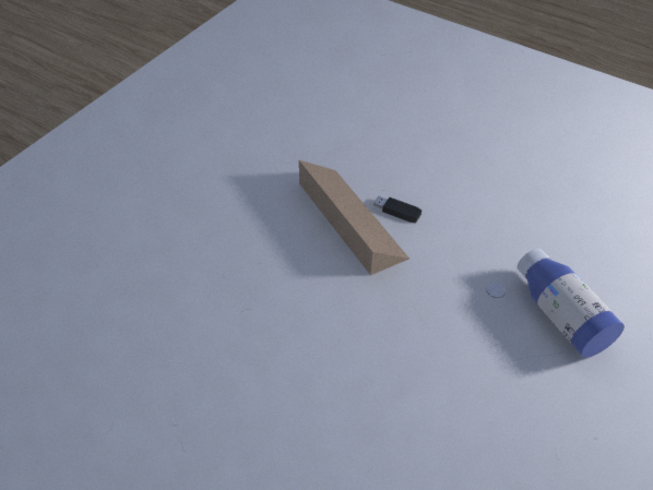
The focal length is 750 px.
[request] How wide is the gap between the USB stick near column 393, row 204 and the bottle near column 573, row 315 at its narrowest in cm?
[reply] 12
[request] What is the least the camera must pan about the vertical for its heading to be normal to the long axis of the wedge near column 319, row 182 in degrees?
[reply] 61
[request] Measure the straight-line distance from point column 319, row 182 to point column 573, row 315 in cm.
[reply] 29
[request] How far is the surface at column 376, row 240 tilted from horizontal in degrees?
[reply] 37
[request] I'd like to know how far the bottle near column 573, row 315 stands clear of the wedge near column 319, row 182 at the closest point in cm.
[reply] 11
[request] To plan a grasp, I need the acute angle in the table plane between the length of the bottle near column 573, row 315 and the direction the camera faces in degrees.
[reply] 28
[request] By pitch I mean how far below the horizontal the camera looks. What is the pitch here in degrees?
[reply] 47
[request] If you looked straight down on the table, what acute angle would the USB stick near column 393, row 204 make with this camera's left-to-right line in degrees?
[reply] 28
